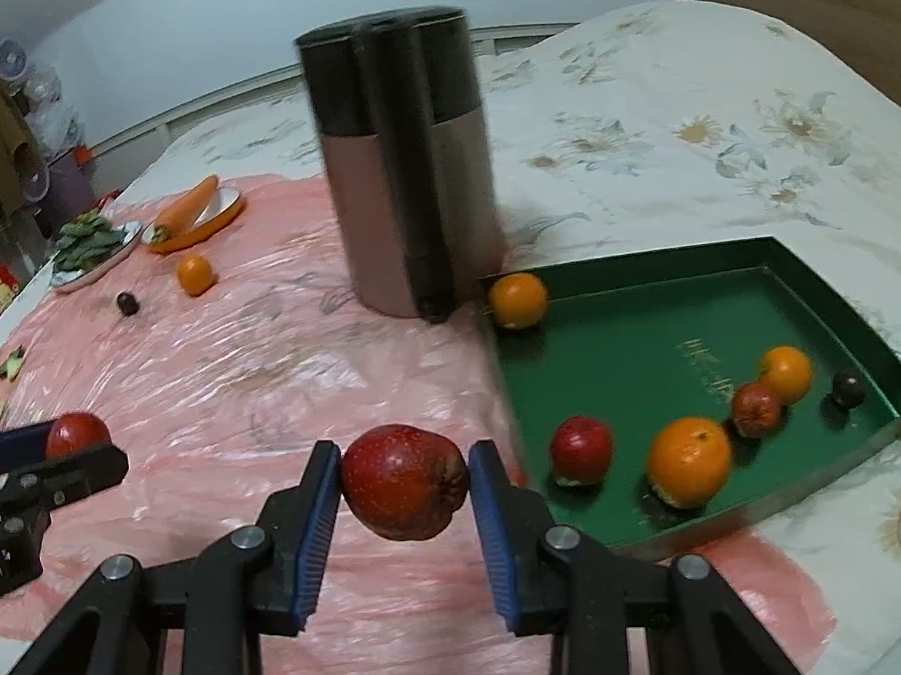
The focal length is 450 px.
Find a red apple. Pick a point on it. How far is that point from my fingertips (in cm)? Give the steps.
Where the fingertips would meet: pixel (407, 459), depth ≈ 12.9 cm
Red apple: pixel (406, 479), depth ≈ 10.1 cm
Ahead = object depth - fingertip depth = 10.1 - 12.9 = -2.8 cm
Right of the fingertips ≈ 0.0 cm
Down from the fingertips ≈ -0.3 cm
Distance = √(ahead² + right² + down²) = √((-2.8)² + 0.0² + (-0.3)²) = 2.8 cm
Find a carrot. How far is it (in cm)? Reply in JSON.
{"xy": [175, 220], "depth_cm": 56.0}
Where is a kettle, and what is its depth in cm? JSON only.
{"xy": [394, 92], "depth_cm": 20.7}
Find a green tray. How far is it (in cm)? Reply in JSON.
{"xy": [641, 341], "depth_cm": 28.0}
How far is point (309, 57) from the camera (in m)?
0.260
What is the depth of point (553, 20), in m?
1.582
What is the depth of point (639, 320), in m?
0.297
